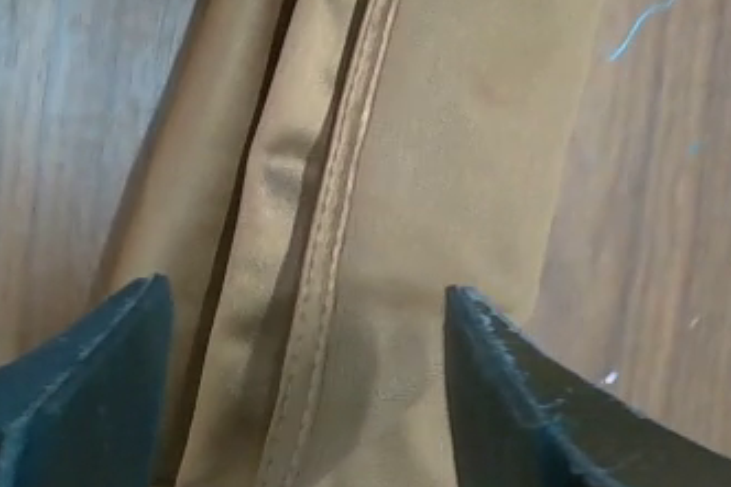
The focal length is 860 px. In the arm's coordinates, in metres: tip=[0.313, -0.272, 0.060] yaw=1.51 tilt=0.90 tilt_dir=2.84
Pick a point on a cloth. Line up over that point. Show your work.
Cloth: pixel (364, 131)
Going straight down, the gripper lands at: (265, 282)
Error right in the image ~ 0.022 m
Error up in the image ~ 0.031 m
Image right, in the arm's axes = (cos(yaw), sin(yaw)) = (cos(1.51), sin(1.51)) = (0.061, 0.998)
Image up, in the arm's axes = (-sin(yaw), cos(yaw)) = (-0.998, 0.061)
Move = error right * image right + error up * image up = 0.022 * (0.061, 0.998) + 0.031 * (-0.998, 0.061) = (-0.030, 0.024) m
Target = tip + move = (0.313, -0.272) + (-0.030, 0.024) = (0.283, -0.248) m
Length of the move = sqrt((-0.030)**2 + 0.024**2) = 0.038 m
Lined up already (within 0.02 m)? 0.038 >= 0.02, so no
